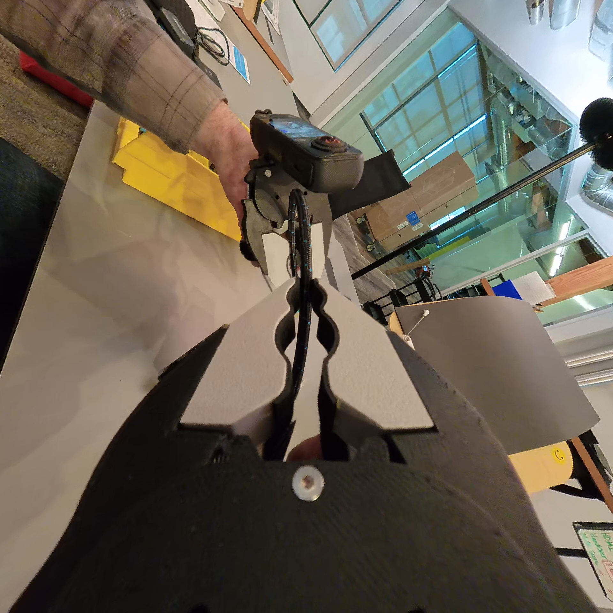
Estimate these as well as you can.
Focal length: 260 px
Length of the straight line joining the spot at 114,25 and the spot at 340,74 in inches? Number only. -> 222.2
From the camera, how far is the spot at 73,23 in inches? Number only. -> 7.6
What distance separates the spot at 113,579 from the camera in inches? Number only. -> 1.5
